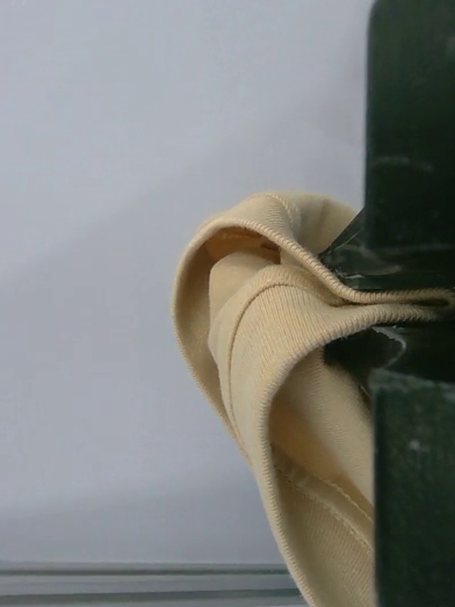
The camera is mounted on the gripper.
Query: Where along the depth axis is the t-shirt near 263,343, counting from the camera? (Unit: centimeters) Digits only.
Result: 10.3
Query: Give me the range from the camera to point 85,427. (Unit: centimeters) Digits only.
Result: 44.4
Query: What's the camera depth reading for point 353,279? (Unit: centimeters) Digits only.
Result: 9.1
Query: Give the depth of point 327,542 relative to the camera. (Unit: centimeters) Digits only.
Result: 12.9
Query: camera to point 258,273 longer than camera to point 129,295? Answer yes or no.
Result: No
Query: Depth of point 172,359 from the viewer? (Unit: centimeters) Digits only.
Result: 46.3
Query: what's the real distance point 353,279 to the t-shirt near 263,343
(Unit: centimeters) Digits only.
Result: 2.5
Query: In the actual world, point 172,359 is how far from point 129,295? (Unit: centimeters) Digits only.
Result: 7.8
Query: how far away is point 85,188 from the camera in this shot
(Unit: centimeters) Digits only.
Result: 41.9
